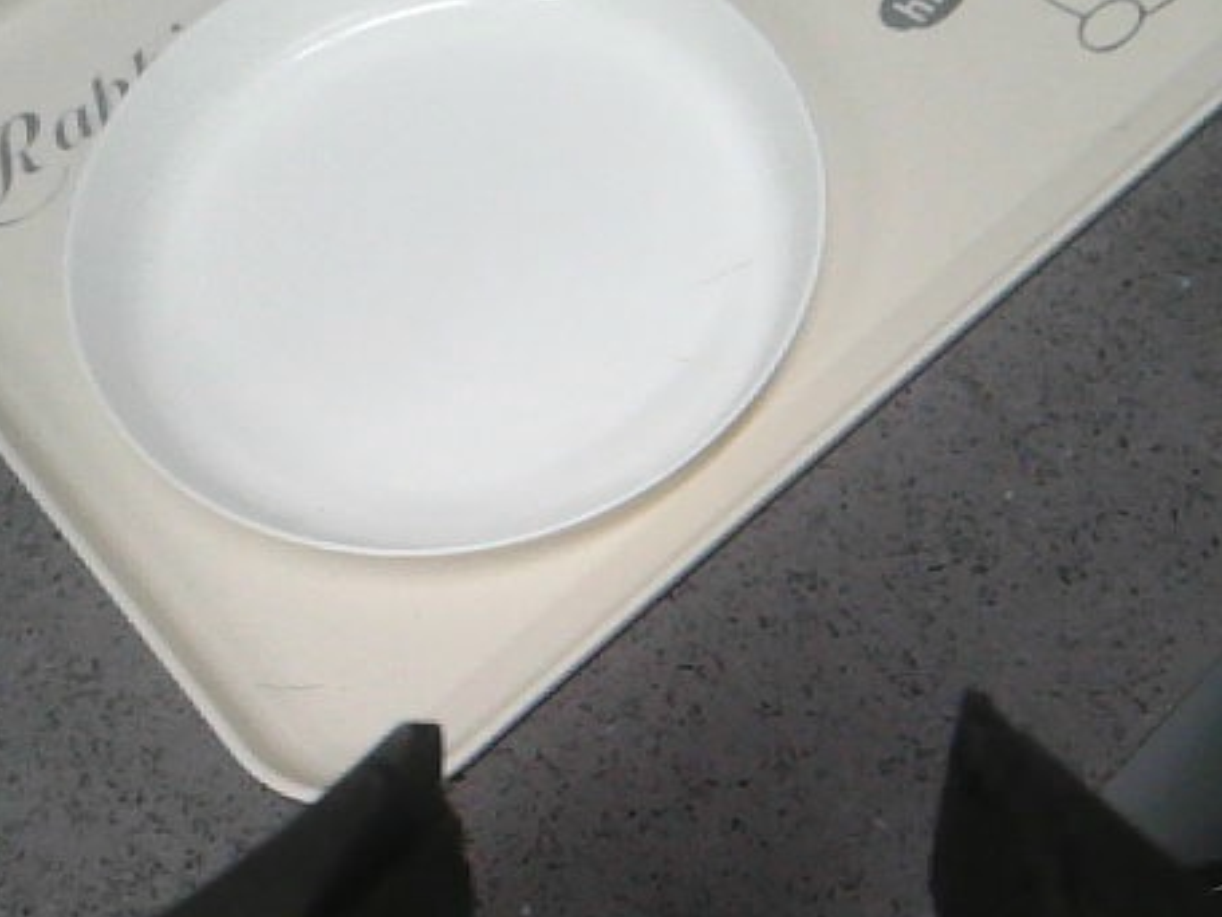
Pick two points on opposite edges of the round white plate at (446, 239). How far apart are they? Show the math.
True size ≈ 18.4 cm
Edges: (68, 243), (821, 243)
Size in the image = 821 - 68 = 753 px
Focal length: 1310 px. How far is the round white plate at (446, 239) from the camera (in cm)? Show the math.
Depth = focal length · true size / size in the image = 1310 · 18.4 / 753 = 32.0 cm
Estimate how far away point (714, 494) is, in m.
0.306
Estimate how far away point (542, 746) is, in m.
0.286
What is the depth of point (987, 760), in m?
0.107
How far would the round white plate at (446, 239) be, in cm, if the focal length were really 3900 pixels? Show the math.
Depth = focal length · true size / size in the image = 3900 · 18.4 / 753 = 95.3 cm
